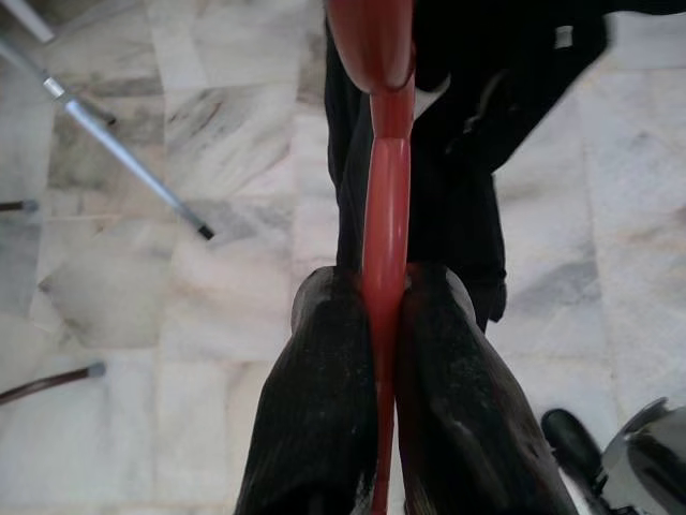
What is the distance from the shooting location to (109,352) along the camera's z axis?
2.759 feet

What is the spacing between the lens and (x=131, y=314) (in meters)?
0.86

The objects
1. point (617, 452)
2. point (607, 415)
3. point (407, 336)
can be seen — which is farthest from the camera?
point (607, 415)

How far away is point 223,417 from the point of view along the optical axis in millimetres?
788

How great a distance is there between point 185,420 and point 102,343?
234 millimetres

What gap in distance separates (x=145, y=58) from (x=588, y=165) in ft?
3.49

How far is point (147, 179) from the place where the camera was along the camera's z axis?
0.79m

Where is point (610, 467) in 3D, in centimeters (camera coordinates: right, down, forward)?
(28.8, 23.0, 46.8)

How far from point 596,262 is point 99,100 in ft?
3.83

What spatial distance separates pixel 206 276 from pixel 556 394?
676 mm

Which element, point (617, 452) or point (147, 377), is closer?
point (617, 452)

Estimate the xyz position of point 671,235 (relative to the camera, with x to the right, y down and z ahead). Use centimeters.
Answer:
(58.8, -4.0, 77.5)

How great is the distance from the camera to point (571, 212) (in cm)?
85.0

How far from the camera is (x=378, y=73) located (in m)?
0.07

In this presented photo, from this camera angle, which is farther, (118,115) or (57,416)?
(118,115)

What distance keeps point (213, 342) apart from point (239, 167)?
0.38 metres

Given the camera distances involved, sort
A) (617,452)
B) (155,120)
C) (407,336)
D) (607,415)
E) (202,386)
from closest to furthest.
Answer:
(407,336) → (617,452) → (607,415) → (202,386) → (155,120)

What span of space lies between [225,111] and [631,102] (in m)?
0.90

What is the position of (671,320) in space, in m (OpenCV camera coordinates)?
(0.546, 0.106, 0.720)

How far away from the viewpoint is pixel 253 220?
0.90 metres

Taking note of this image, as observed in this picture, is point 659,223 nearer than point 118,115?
Yes

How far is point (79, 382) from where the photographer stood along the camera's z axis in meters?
0.83

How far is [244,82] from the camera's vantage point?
1.00 meters
